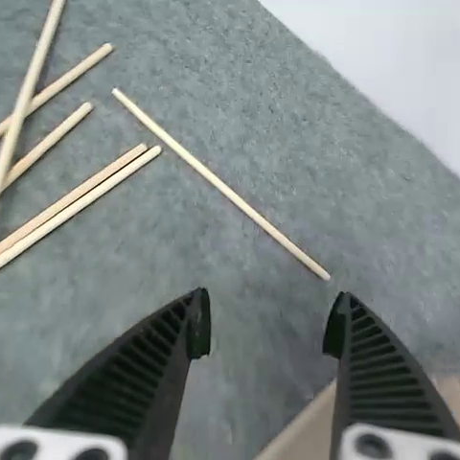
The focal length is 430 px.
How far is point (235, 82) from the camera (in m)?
0.350
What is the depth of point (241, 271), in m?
0.313
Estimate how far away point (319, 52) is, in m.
0.398
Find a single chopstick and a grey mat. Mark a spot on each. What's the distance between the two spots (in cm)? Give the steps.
Single chopstick: at (218, 183), depth ~ 32.2 cm
Grey mat: at (75, 288), depth ~ 27.3 cm
Offset in the image plane ~ 11.3 cm
Depth offset = 32.2 - 27.3 = 4.9 cm
Total distance = sqrt(offset in the image plane**2 + depth offset**2) = sqrt(11.3**2 + 4.9**2) = 12.3 cm
